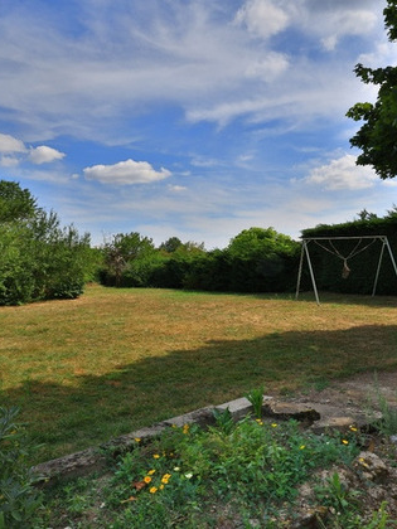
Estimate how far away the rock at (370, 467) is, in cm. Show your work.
Endpoints: (356, 466), (387, 466)
True size ≈ 17.6 cm
Size in pixels = 387 - 356 = 31 px
Focal length ≈ 410 px
Depth = focal length * true size / size in pixels = 410 * 17.6 / 31 = 232.8 cm
